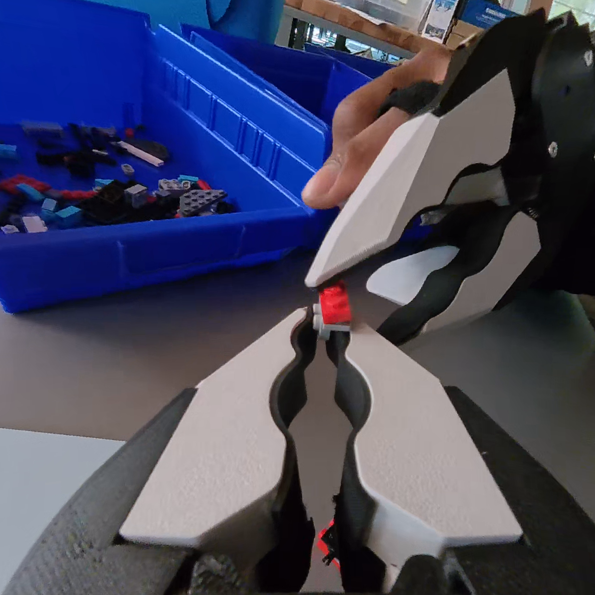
Estimate how far from the lens point (x=557, y=171) is. Roughly is fine.
17 centimeters.

Determine the distance from point (x=95, y=312) to point (x=232, y=398). Roughly is fine.
19 centimeters.

Which sits in front relative to the camera, point (x=321, y=123) or point (x=36, y=358)?
Point (x=36, y=358).

Tell me the distance between point (x=321, y=123) and point (x=557, y=171). Roughly is fine.
17 centimeters.

